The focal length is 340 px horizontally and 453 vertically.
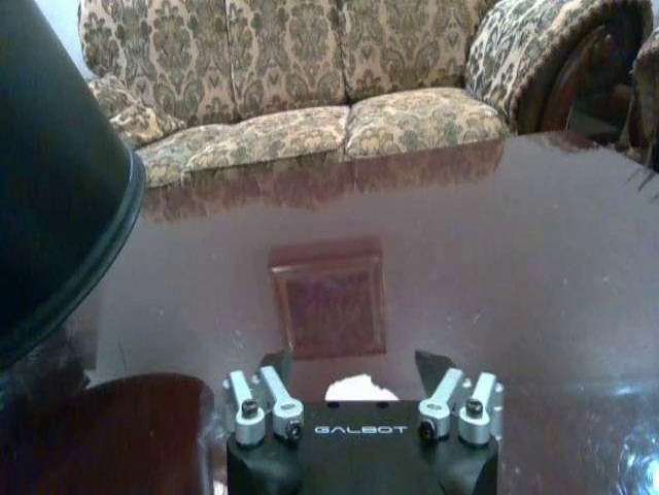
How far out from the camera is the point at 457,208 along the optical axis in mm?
487

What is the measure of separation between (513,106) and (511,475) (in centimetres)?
98.9

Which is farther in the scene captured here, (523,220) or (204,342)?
(523,220)

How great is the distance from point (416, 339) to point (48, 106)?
31.0 centimetres

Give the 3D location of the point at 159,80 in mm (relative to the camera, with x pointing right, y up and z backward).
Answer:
(-860, 648, -1650)

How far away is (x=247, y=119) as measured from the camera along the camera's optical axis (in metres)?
1.650

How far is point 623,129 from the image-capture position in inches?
39.06

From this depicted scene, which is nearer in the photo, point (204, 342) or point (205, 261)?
point (204, 342)

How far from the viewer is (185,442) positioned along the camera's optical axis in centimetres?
26.2

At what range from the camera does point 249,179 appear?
0.738 metres

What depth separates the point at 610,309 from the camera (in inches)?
11.77

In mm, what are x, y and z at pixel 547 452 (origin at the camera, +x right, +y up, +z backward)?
(140, -96, -215)

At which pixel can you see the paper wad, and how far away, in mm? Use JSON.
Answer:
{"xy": [360, 387], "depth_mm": 275}

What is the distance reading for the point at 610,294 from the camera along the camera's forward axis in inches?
12.32

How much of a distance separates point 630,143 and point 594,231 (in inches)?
34.58

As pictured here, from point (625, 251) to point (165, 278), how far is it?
55.8cm

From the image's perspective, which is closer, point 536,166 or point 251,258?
point 251,258

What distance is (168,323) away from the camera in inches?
15.22
